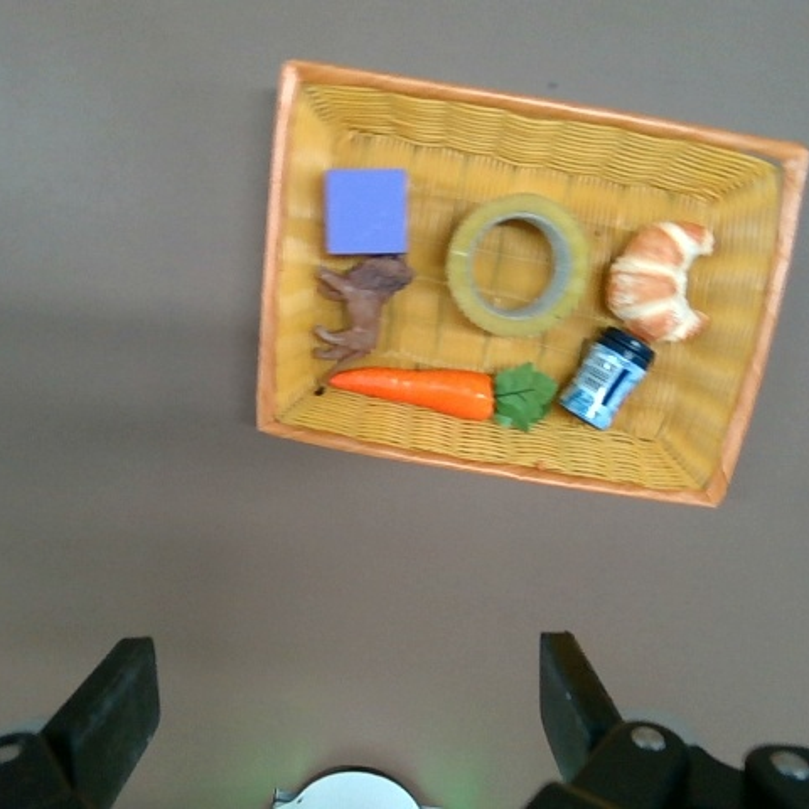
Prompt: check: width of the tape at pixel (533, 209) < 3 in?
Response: no

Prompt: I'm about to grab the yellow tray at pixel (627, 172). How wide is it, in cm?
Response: About 39.7 cm, judging by the image.

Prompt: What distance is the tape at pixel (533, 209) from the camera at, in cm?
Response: Roughly 50.3 cm.

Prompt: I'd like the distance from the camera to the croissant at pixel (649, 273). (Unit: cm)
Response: Estimated at 51.5 cm.

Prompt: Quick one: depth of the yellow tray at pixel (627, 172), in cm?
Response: Roughly 52.6 cm from the viewpoint.

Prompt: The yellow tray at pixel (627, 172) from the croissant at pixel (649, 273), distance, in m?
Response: About 0.086 m, straight-line.

